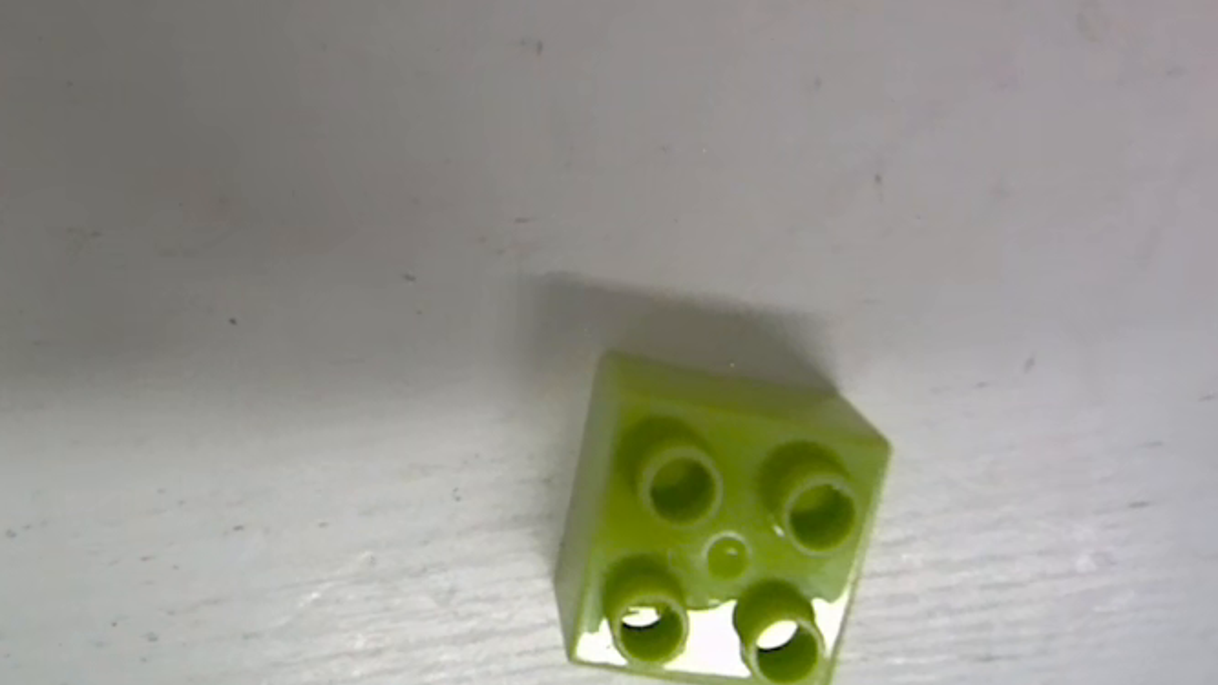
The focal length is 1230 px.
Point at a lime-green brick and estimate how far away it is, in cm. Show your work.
Position in the image: (724, 490)
Opposite edges: (690, 678), (749, 383)
Size in pixels = √((749 - 690)² + (678 - 383)²) = 301 px
Physical size ≈ 3.3 cm
Distance from the camera = focal length · physical size / size in pixels = 1230 · 3.3 / 301 = 13.5 cm
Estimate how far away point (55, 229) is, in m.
0.15
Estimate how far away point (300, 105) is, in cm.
14.9
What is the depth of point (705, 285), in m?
0.15
